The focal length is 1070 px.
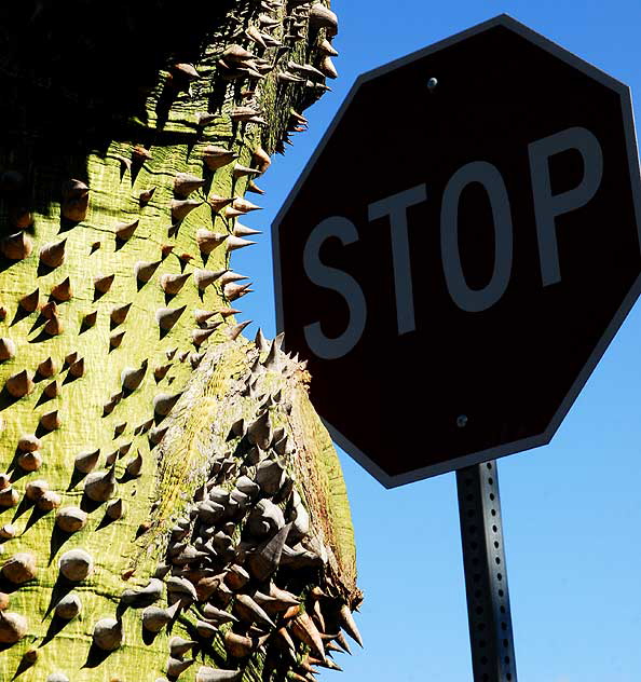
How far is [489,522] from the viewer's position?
1.82 m

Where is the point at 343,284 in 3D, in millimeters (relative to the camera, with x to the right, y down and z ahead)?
(48, -118, 2232)

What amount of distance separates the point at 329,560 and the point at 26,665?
41 centimetres

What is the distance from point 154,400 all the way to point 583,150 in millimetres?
992

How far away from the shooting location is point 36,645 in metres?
1.21

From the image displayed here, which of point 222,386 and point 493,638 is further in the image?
point 493,638

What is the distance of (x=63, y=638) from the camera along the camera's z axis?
1212mm

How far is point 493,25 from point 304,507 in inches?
46.2

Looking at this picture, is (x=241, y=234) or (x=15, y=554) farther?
(x=241, y=234)

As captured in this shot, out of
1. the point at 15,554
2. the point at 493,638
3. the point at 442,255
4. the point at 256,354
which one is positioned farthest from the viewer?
the point at 442,255

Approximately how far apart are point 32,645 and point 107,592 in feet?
0.32

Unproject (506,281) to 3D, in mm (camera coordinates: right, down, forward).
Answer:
(345, -111, 1986)

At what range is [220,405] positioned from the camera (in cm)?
137

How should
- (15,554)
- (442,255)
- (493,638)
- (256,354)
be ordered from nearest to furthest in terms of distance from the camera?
(15,554) < (256,354) < (493,638) < (442,255)

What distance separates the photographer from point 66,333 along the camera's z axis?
1.32 metres

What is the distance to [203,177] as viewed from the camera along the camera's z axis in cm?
152

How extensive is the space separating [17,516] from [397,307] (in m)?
1.05

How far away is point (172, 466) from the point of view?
131cm

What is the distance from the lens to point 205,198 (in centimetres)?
152

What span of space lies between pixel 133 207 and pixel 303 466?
41 centimetres

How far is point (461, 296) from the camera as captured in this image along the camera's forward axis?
204 cm

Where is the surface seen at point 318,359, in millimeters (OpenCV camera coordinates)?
(-3, 39, 2225)

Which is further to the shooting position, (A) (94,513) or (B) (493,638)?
(B) (493,638)
